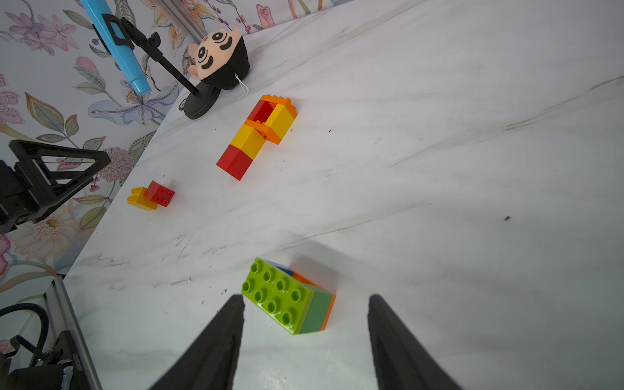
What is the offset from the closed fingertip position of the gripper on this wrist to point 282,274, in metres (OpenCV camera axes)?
(-0.019, 0.018, 0.088)

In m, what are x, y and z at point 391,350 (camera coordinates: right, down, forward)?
(0.032, 0.056, 0.080)

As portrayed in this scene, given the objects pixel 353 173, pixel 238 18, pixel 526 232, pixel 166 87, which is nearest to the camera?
pixel 526 232

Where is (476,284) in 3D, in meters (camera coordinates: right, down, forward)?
(0.133, 0.070, 0.168)

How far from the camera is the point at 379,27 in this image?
1.127 feet

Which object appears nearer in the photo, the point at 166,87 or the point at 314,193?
the point at 314,193

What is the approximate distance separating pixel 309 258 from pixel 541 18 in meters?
0.34

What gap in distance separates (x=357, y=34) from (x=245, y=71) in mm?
247

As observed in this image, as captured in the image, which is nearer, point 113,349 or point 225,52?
point 113,349

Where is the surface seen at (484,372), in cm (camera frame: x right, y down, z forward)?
(12.2, 11.8, 14.8)

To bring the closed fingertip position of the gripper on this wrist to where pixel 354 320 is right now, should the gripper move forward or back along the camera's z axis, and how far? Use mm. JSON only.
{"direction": "forward", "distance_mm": 102}

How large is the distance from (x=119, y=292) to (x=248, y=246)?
0.952 feet

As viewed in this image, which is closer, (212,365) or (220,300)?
(212,365)

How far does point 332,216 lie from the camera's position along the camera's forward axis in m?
0.25

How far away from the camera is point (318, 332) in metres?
0.21

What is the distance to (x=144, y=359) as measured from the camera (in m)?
0.30

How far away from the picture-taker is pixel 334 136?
0.30 metres

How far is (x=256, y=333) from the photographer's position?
0.24m

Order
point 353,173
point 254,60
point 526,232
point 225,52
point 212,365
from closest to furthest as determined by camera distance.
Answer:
1. point 212,365
2. point 526,232
3. point 353,173
4. point 225,52
5. point 254,60

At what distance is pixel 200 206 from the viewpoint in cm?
37.4

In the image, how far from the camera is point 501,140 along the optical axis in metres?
0.20

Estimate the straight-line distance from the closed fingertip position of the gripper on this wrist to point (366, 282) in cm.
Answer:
12.9

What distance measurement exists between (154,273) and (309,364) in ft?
0.99

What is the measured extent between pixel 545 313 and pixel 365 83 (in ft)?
0.93

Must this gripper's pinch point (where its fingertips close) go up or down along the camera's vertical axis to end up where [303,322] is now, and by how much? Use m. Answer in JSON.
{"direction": "down", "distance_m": 0.047}

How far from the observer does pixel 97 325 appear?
1.236 ft

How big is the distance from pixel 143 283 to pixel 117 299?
0.07m
